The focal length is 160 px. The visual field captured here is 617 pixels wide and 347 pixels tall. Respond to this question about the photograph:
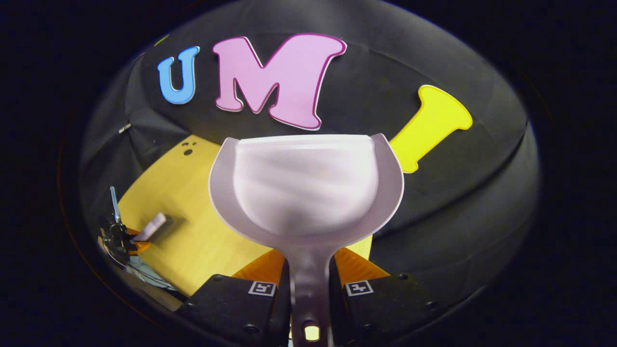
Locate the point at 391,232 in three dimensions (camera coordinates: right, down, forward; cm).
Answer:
(39.1, 29.7, 62.2)

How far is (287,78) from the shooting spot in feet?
0.905

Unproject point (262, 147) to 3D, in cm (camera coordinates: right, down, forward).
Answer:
(-5.9, -4.3, 18.6)

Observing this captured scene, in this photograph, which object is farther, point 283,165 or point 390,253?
point 390,253

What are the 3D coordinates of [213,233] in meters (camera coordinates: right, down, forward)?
(-0.307, 0.201, 0.392)

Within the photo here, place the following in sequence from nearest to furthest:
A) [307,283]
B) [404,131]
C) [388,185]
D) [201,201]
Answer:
[307,283], [388,185], [404,131], [201,201]

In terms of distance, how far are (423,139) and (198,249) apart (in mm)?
715

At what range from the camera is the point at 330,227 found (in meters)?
0.156

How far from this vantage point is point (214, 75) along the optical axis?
0.293 m

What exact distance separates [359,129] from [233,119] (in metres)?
0.412

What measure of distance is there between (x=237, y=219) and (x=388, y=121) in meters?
0.353

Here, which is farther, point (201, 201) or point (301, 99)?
point (201, 201)

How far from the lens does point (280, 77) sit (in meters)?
0.278

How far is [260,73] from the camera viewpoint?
27.3 cm

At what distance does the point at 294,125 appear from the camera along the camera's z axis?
1.292 feet

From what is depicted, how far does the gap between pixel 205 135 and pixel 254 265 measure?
2.536 feet

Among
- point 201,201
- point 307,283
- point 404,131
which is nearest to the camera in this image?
point 307,283

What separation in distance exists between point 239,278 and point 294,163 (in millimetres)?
149

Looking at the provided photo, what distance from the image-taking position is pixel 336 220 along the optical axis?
0.160 metres

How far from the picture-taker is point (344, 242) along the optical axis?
121 mm

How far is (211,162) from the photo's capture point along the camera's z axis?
60.3 centimetres

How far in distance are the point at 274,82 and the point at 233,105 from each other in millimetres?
179

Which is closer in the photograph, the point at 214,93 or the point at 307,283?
the point at 307,283
